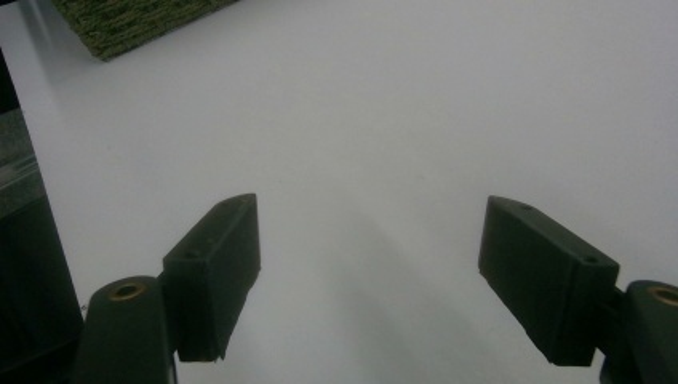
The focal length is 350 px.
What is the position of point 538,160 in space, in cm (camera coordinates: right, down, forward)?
(12.2, -1.9, 21.1)

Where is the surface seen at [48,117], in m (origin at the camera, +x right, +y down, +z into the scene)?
(-0.230, -0.059, 0.274)

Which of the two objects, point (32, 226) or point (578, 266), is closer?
point (578, 266)

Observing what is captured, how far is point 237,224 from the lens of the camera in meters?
0.086

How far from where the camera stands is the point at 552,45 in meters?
0.268

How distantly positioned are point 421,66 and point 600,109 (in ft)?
0.407

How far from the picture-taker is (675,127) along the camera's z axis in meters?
0.215

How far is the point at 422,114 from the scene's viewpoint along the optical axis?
0.240 meters

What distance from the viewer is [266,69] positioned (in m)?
0.282

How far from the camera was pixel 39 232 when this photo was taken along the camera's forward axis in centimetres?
29.0

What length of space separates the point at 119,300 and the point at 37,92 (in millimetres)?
330

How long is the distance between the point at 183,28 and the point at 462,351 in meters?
0.349

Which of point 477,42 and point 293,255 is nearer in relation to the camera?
point 293,255

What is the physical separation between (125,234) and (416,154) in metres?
0.186

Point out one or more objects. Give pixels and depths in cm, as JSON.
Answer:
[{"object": "basket", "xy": [136, 21], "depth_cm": 30.0}]

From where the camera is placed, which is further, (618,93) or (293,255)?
(618,93)

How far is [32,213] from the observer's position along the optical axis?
314 mm

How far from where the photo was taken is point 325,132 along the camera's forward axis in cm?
24.0
